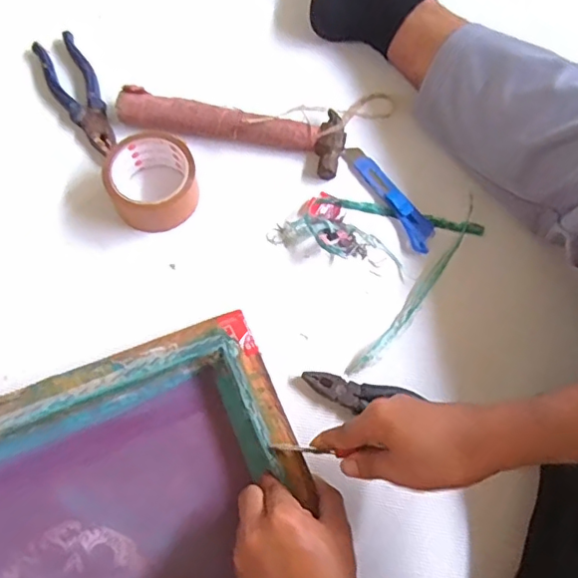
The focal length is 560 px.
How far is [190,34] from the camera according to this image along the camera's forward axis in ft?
2.38

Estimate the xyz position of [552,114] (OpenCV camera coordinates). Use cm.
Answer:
(24.9, -16.6, 52.9)

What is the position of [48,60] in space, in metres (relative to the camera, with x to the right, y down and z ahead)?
(-0.285, -0.271, 0.662)

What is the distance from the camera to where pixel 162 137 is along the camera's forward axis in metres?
0.60

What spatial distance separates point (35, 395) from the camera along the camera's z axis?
49.9 cm

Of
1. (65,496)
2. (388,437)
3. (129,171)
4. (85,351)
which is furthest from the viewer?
(129,171)

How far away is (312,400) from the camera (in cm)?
55.0

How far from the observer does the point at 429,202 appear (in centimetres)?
64.9

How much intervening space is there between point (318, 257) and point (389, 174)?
144 mm

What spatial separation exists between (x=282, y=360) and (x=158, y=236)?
18.7 cm

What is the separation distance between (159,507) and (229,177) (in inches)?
13.64

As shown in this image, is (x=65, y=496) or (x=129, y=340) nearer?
(x=65, y=496)

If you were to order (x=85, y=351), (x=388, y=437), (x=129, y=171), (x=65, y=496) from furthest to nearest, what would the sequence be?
(x=129, y=171) → (x=85, y=351) → (x=65, y=496) → (x=388, y=437)

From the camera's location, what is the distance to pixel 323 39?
68.6 centimetres

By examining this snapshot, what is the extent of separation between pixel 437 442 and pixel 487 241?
0.954 feet

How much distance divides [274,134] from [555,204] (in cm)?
30.5

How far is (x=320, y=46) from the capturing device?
0.68 meters

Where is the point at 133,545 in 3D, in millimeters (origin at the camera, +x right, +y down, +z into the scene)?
(-137, 225, 491)

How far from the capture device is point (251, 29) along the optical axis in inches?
27.57

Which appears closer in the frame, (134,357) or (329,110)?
(134,357)

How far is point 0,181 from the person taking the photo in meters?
0.63

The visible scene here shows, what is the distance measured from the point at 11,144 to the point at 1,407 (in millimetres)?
315

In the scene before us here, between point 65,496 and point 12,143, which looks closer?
point 65,496
